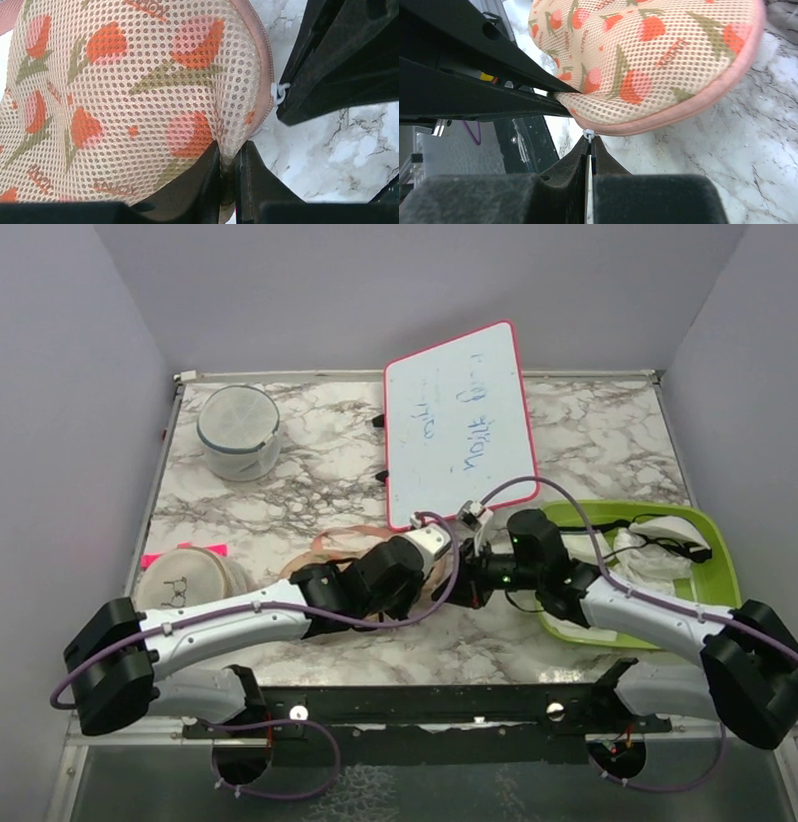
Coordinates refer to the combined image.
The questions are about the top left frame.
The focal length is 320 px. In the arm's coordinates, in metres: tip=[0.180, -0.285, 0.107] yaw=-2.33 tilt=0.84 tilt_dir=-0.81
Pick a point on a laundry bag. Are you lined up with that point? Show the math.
Laundry bag: pixel (117, 74)
Going straight down, the gripper lands at: (228, 127)
Gap right in the image ≈ -0.053 m
Gap up in the image ≈ 0.034 m
Image right, in the arm's axes = (cos(yaw), sin(yaw)) = (cos(-2.33), sin(-2.33)) = (-0.688, -0.725)
Image up, in the arm's axes = (-sin(yaw), cos(yaw)) = (0.725, -0.688)
Move = gap right × image right + gap up × image up = -0.053 × (-0.688, -0.725) + 0.034 × (0.725, -0.688) = (0.061, 0.015) m
Goal = tip + move = (0.180, -0.285) + (0.061, 0.015) = (0.241, -0.270) m
Length of the move = √(0.061² + 0.015²) = 0.063 m
Lined up (within 0.02 m)? 0.063 ≥ 0.02, so no
